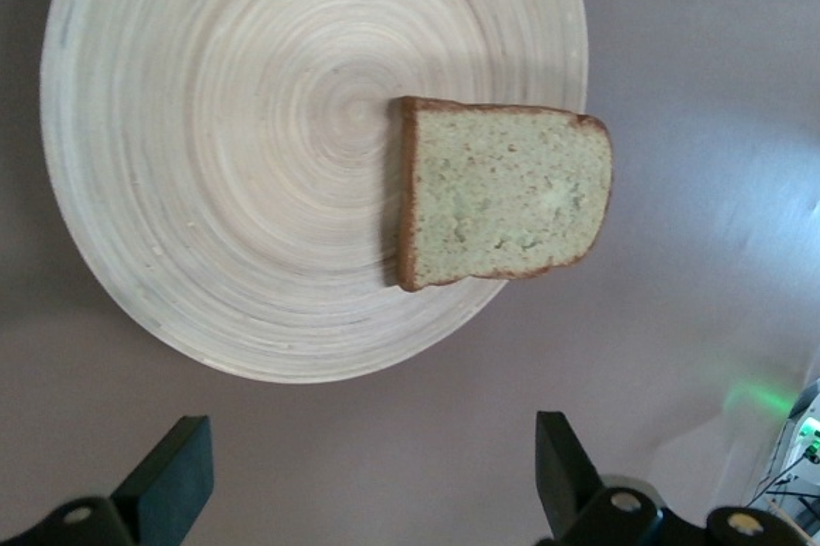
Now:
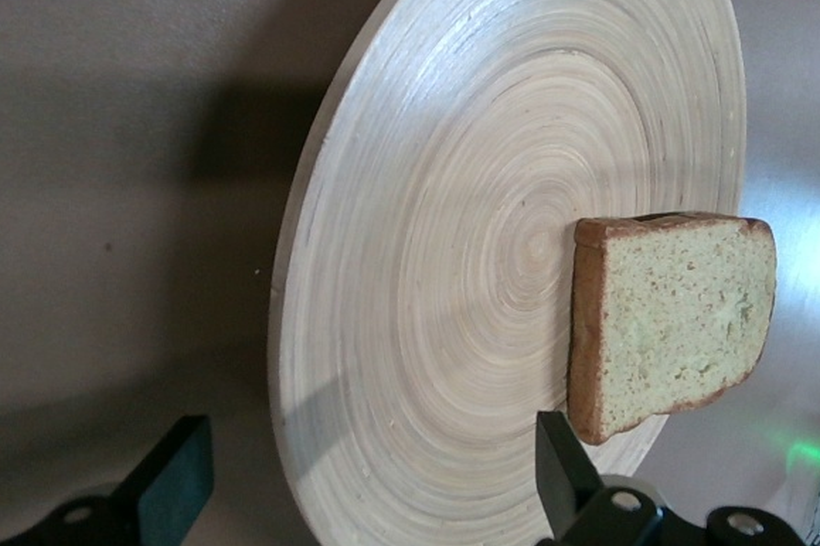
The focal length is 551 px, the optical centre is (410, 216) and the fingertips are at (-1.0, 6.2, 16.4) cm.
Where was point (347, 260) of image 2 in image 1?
[123, 75]
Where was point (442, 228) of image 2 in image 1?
[242, 76]
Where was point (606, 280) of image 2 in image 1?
[418, 148]
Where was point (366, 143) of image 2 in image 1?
out of view
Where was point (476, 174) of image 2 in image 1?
[278, 35]
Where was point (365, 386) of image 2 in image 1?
[157, 185]
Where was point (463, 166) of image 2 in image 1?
[261, 25]
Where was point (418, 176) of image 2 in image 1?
[205, 24]
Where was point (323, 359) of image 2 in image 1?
[101, 147]
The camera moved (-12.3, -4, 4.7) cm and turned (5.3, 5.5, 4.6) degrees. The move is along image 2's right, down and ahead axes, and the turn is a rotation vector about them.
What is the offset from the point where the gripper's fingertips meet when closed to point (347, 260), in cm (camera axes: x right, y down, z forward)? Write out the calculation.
Match in image 1: (123, 75)
Lens distortion: small
Without the rotation = (123, 75) rotated by (-5.3, -5.5, -4.6) degrees = (49, 148)
Shift in x = 49 - 347 = -298 px
Pixels from centre = 49 - 410 = -361 px
Depth = (focal length * move right - pixels from centre * move ahead) / shift = (551 * (-12.3) - (-361) * 4.7) / (-298) = (-6777.3 - (-1696.7)) / (-298) = -5080.6 / (-298) = 17.0 cm
Right of the camera = (x - centre x) * depth / focal length = (347 - 410) * 17.0 / 551 = -1.9 cm
Down from the camera = (y - centre y) * depth / focal length = (260 - 216) * 17.0 / 551 = 1.4 cm
From the fingertips = (right, down, depth) - fingertips = (-1.9, 1.4, 17.0) - (-1.0, 6.2, 16.4) = (-0.9, -4.8, 0.6) cm
Is that point where the fingertips would close? no
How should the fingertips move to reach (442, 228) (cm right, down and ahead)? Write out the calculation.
Match in image 1: (242, 76)
Lens distortion: small
Without the rotation = (242, 76) rotated by (-5.3, -5.5, -4.6) degrees = (177, 141)
Shift in x = 177 - 442 = -265 px
Pixels from centre = 177 - 410 = -233 px
Depth = (focal length * move right - pixels from centre * move ahead) / shift = (551 * (-12.3) - (-233) * 4.7) / (-265) = (-6777.3 - (-1095.1)) / (-265) = -5682.2 / (-265) = 21.4 cm
Right of the camera = (x - centre x) * depth / focal length = (442 - 410) * 21.4 / 551 = 1.2 cm
Down from the camera = (y - centre y) * depth / focal length = (228 - 216) * 21.4 / 551 = 0.5 cm
From the fingertips = (right, down, depth) - fingertips = (1.2, 0.5, 21.4) - (-1.0, 6.2, 16.4) = (2.2, -5.7, 5.0) cm
Is that point where the fingertips would close? no
